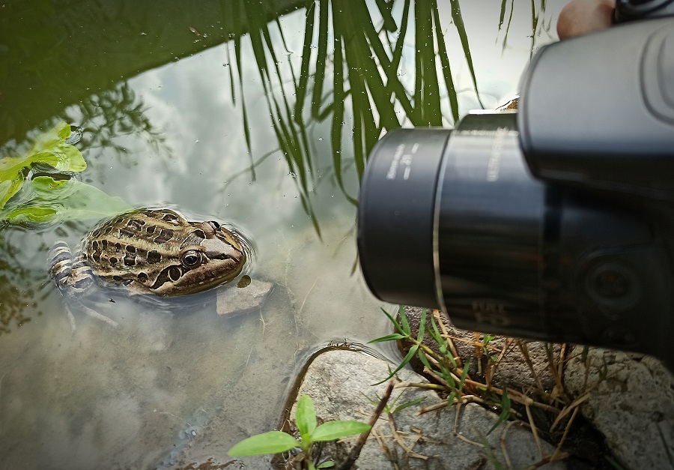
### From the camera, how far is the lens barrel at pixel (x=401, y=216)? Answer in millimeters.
319 millimeters

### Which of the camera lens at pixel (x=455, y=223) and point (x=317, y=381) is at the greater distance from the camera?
point (x=317, y=381)

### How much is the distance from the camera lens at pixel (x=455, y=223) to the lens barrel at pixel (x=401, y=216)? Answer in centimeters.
2.0 centimeters

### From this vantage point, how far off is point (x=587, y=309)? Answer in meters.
0.308 meters

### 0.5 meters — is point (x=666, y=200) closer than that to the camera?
yes

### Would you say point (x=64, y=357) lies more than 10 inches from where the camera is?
yes

